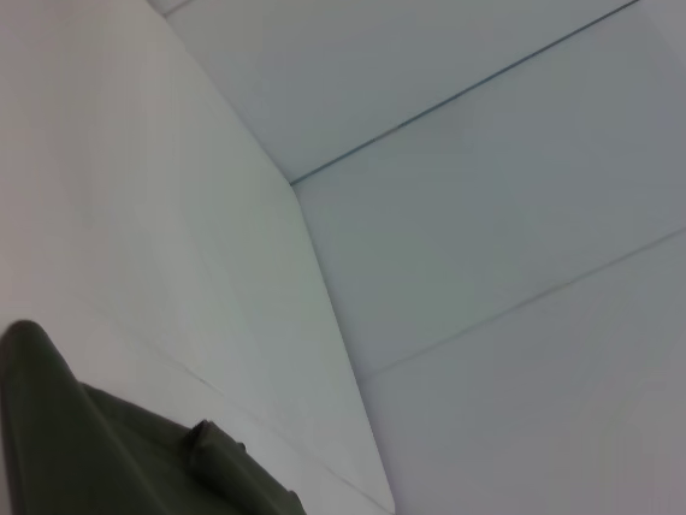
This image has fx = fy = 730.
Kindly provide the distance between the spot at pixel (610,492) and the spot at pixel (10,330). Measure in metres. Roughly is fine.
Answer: About 0.71 metres apart.
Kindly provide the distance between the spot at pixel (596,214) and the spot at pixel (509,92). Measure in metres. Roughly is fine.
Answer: About 0.26 metres apart.
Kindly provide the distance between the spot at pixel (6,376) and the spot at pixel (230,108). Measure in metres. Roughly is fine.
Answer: About 0.78 metres apart.
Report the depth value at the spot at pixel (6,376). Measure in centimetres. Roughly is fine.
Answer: Looks like 33 centimetres.
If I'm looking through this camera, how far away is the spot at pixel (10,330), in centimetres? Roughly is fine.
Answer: Around 35 centimetres.
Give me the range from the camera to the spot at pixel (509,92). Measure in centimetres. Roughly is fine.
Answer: Its depth is about 114 centimetres.
